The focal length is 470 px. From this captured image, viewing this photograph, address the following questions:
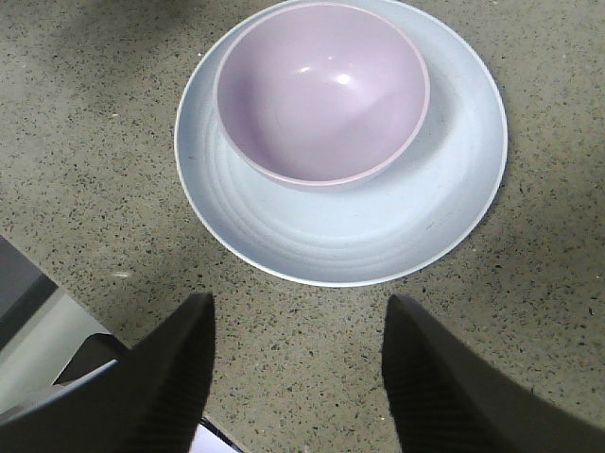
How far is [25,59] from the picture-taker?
1.277 ft

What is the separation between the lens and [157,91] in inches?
14.68

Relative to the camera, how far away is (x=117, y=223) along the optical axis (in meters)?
0.335

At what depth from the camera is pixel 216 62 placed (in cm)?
34.6

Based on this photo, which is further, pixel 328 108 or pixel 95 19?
pixel 95 19

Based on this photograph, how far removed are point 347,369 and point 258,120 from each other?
0.584ft

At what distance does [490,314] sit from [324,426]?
4.95 inches

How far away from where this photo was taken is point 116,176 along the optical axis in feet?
1.143

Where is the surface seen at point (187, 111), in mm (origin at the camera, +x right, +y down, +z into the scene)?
(-81, -70, 332)

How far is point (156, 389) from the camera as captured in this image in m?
0.074

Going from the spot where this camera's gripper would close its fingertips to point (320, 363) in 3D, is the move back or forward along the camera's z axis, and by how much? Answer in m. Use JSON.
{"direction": "forward", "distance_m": 0.175}

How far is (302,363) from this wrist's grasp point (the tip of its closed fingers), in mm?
188

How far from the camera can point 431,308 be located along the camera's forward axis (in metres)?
0.304

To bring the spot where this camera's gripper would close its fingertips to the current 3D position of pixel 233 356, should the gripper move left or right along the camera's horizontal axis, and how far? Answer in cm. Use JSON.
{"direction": "left", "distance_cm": 4.4}

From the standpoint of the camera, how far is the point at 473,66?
1.098 feet

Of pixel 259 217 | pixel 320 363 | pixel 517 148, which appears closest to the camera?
pixel 320 363

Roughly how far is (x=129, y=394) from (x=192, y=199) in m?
0.240

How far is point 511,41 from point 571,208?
14.6 cm

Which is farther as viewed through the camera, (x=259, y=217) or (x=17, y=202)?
(x=17, y=202)

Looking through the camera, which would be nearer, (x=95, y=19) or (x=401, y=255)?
(x=401, y=255)

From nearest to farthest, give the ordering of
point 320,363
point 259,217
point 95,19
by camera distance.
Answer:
point 320,363
point 259,217
point 95,19

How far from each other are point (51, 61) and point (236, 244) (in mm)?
238

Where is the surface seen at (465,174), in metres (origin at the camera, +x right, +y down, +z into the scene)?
(0.112, -0.025, 0.321)

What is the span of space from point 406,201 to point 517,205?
0.078m

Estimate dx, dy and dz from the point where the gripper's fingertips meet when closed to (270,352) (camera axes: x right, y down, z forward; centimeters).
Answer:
(-2.0, 6.2, 17.9)

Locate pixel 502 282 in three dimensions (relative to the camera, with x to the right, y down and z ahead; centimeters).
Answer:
(13.2, 4.8, 30.8)

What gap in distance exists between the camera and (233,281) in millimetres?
317
